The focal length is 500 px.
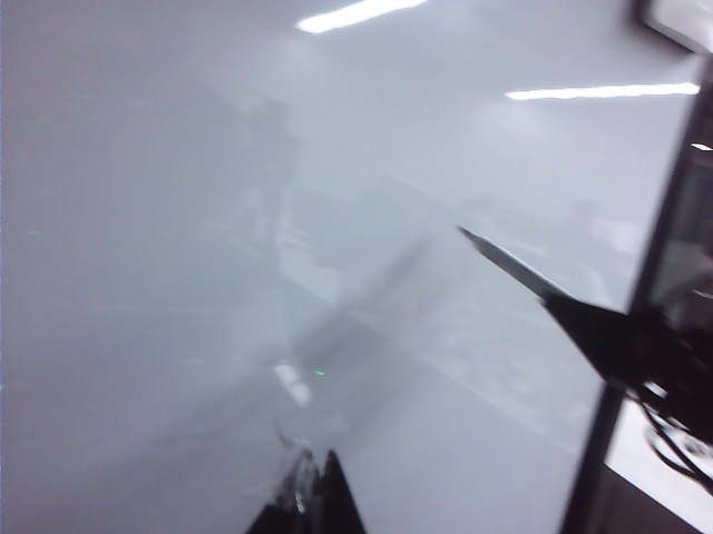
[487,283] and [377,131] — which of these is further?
[487,283]

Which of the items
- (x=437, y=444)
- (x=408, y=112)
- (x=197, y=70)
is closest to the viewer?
(x=197, y=70)

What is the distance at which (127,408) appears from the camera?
0.350m

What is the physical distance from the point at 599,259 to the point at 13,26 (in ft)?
1.807

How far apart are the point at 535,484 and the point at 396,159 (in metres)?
0.447

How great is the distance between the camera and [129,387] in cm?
34.8

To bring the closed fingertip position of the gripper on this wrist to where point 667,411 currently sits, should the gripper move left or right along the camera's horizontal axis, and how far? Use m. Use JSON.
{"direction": "right", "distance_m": 0.194}

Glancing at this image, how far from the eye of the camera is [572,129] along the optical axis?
0.502m

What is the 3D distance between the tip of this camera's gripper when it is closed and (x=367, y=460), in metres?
0.404

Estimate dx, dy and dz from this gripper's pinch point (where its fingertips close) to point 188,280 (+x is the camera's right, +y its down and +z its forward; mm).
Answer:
(-112, -29, 253)

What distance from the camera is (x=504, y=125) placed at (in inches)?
17.99

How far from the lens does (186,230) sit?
338 millimetres

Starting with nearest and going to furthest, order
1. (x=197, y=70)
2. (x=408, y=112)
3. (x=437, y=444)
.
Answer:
1. (x=197, y=70)
2. (x=408, y=112)
3. (x=437, y=444)

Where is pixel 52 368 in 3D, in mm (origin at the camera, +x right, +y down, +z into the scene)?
(-197, 63, 320)

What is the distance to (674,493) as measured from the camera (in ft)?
3.577

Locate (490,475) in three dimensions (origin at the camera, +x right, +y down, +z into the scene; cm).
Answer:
(14.0, 23.4, 57.1)

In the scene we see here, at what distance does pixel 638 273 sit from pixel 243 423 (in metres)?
0.478

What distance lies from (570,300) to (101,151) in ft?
1.058

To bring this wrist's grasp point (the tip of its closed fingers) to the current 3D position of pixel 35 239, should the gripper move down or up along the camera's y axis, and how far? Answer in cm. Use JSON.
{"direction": "up", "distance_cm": 5.5}

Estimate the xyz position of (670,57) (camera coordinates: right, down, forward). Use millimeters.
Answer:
(336, -234, 560)

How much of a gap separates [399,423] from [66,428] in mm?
276

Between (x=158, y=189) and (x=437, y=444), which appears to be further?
(x=437, y=444)

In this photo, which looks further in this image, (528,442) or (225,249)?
(528,442)

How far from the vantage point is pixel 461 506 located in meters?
0.563

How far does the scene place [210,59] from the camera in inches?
12.46

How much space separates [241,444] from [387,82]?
30.3 cm

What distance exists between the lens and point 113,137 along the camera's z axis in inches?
11.87
